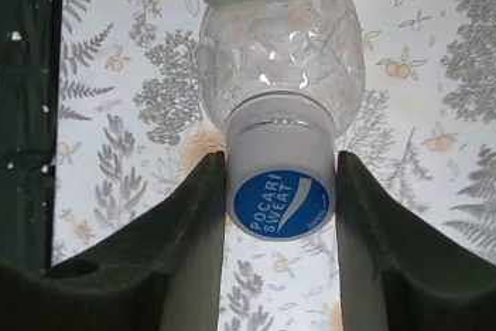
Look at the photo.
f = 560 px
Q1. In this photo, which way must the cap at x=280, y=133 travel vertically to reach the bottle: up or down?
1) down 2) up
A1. 2

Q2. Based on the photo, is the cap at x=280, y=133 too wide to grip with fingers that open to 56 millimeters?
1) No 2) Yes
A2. 1

